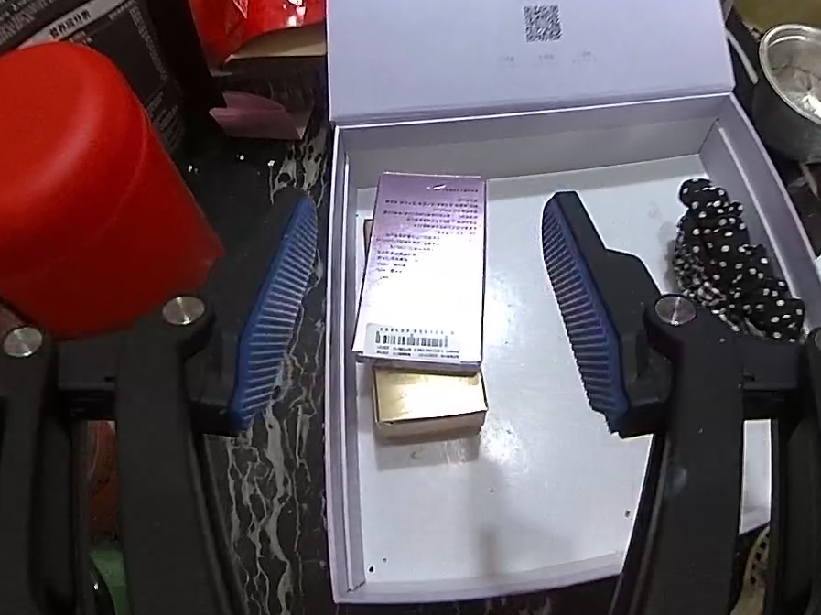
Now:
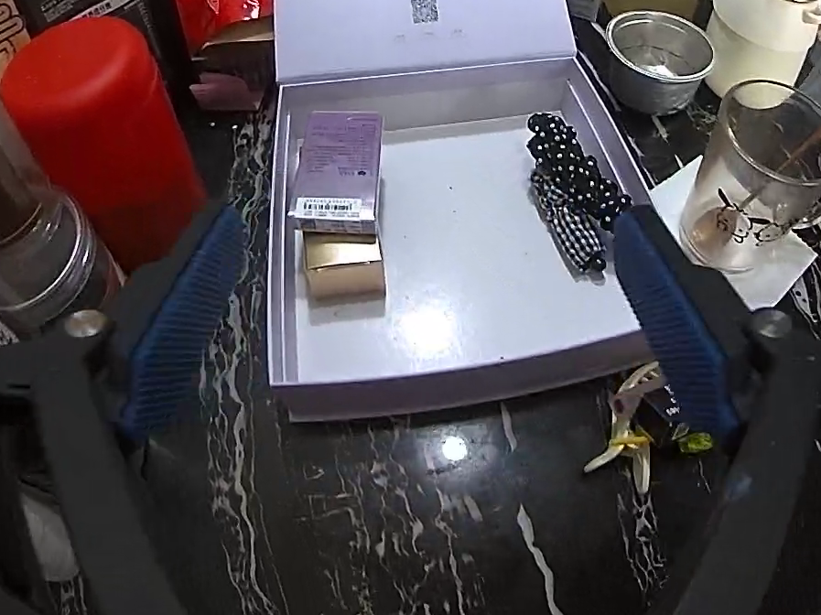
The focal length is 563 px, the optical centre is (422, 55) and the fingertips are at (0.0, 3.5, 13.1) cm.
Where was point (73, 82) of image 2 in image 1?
[10, 169]
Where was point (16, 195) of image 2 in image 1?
out of view
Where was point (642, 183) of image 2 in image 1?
[820, 285]
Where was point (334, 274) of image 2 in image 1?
[416, 425]
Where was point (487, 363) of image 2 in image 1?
[616, 549]
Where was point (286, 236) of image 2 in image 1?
[347, 353]
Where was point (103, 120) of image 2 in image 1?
[67, 221]
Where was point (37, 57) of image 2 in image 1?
out of view
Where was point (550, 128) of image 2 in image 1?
[713, 207]
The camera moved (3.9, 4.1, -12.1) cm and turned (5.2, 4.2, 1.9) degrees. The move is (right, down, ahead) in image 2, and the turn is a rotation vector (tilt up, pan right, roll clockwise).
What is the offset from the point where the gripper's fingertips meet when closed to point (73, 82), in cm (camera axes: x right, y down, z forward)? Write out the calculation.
Same point in image 1: (10, 169)
Lens distortion: too large to triangulate
Depth: about 25.0 cm
Right of the camera: about -18.0 cm
Down from the camera: about 1.4 cm
Offset = (right, down, depth) - fingertips = (-18.0, 1.4, 25.0) - (0.0, 3.5, 13.1) = (-18.0, -2.1, 11.9) cm
Between the fingers? no
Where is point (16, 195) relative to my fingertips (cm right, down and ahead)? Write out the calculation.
Same point in image 1: out of view, so can't triangulate
Depth: about 19.8 cm
Right of the camera: about -18.2 cm
Down from the camera: about 6.3 cm
Offset = (right, down, depth) - fingertips = (-18.2, 6.3, 19.8) - (0.0, 3.5, 13.1) = (-18.2, 2.8, 6.7) cm
Between the fingers? no
